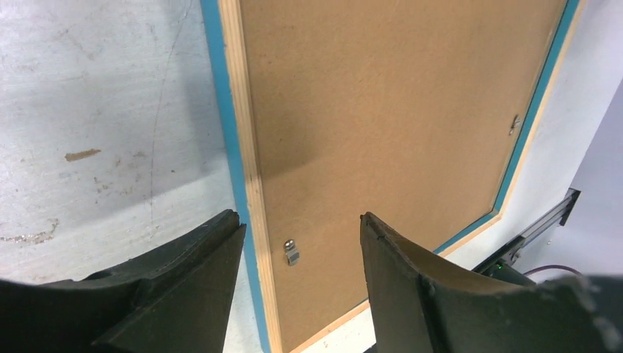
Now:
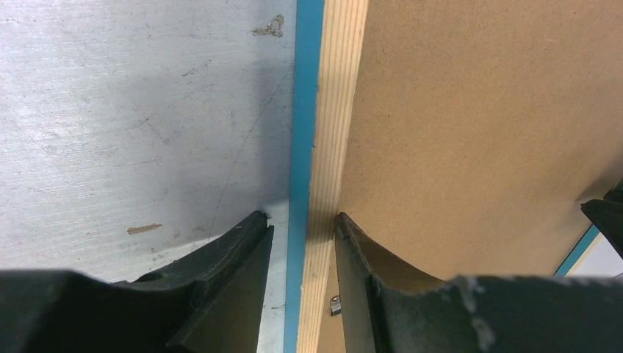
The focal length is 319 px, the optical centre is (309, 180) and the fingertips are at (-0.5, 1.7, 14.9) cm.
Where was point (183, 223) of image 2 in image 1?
[122, 148]
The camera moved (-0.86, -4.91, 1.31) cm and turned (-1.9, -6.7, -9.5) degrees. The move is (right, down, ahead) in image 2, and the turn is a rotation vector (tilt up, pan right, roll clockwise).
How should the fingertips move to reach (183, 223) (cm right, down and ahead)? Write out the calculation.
Same point in image 1: (122, 148)
Lens distortion: small
Without the rotation = (122, 148) rotated by (1.9, 6.7, 9.5) degrees = (176, 114)
Disparity in y = 114 − 223 = -109 px
Pixels from centre = 114 − 180 = -66 px
Depth = (focal length × move down − pixels from centre × move ahead) ÷ disparity = (319 × (-4.91) − (-66) × 1.31) ÷ (-109) = (-1566.29 − (-86.46)) ÷ (-109) = -1479.83 ÷ (-109) = 13.6 cm
Right of the camera = (x − centre x) × depth ÷ focal length = (183 − 309) × 13.6 ÷ 319 = -5.4 cm
Down from the camera = (y − centre y) × depth ÷ focal length = (223 − 180) × 13.6 ÷ 319 = 1.8 cm
From the fingertips = (right, down, depth) − fingertips = (-5.4, 1.8, 13.6) − (-0.5, 1.7, 14.9) = (-4.9, 0.1, -1.3) cm
Between the fingers? maybe
